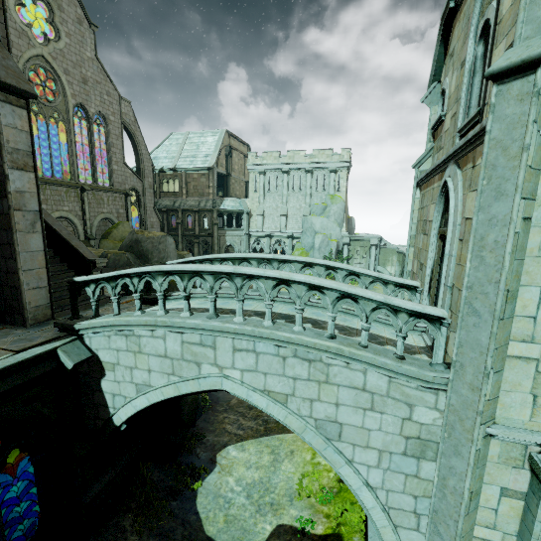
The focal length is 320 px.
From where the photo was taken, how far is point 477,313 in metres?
5.07

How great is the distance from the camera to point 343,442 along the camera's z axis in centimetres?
654

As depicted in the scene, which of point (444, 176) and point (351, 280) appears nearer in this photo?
point (444, 176)

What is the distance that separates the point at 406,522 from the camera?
20.9 feet

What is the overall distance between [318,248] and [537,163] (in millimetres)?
36333

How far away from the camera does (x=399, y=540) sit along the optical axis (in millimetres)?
6400

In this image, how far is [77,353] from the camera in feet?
25.0

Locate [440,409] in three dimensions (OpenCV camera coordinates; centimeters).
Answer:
(320, 264, 591)

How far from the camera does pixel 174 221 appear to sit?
162ft

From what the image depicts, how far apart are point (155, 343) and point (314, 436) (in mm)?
4227

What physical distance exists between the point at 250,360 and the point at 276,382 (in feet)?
2.40

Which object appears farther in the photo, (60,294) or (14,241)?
(60,294)

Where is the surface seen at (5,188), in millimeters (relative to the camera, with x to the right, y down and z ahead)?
(-6624, -2037, 7948)

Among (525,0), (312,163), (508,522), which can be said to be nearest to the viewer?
(525,0)

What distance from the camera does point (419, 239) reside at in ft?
36.5

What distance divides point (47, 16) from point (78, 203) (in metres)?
16.6

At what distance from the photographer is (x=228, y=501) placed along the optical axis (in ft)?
33.1

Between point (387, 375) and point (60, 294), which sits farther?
point (60, 294)

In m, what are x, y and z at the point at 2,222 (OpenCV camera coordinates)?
(-6.96, -1.22, 8.20)

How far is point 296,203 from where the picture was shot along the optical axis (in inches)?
1746

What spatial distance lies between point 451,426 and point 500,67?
5.59 meters

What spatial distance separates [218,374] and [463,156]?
7.01 m

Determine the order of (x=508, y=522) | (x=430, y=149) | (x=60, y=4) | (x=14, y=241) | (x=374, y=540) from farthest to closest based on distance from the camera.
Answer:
(x=60, y=4)
(x=430, y=149)
(x=14, y=241)
(x=374, y=540)
(x=508, y=522)
